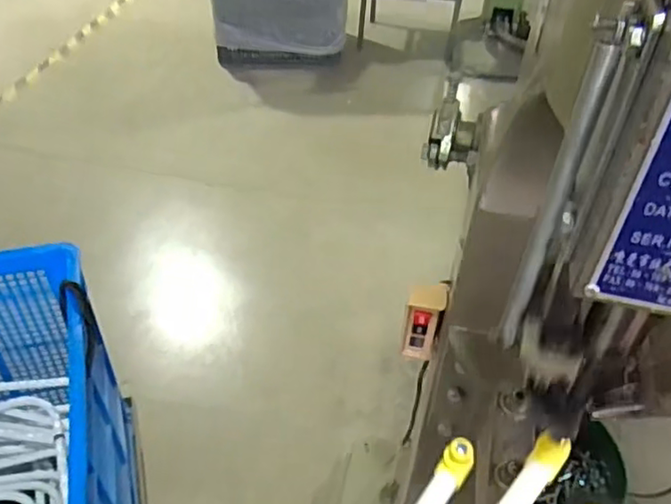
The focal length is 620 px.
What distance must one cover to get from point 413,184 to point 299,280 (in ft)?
1.812

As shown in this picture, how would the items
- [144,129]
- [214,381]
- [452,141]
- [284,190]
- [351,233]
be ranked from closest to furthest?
[452,141] → [214,381] → [351,233] → [284,190] → [144,129]

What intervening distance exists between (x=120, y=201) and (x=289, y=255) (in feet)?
2.500

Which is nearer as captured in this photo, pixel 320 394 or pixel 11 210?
pixel 320 394

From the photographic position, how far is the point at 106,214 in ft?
7.798

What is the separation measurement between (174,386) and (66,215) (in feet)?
3.046

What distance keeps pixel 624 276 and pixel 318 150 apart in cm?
232.9

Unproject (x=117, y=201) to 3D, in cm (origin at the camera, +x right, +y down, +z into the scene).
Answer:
(-84.8, -19.5, 242.5)

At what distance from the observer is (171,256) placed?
2.211 metres

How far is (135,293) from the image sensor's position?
2.071 metres

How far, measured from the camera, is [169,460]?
5.470 ft

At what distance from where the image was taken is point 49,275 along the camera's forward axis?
1.189 m

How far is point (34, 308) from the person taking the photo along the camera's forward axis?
1.237 m

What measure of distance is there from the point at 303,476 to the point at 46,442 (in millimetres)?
600

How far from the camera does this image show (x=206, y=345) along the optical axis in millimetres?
1920

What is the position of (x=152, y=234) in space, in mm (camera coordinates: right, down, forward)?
(-673, -64, 2299)

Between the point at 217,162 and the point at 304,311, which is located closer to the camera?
the point at 304,311

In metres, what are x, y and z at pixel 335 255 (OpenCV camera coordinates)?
(0.001, 0.010, 2.101)

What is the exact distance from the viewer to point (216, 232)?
230.3 cm

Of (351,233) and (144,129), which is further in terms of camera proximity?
(144,129)

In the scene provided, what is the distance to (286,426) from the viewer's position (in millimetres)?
1666

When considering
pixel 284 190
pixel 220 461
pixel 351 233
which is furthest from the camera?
pixel 284 190

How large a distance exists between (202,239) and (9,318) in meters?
1.068
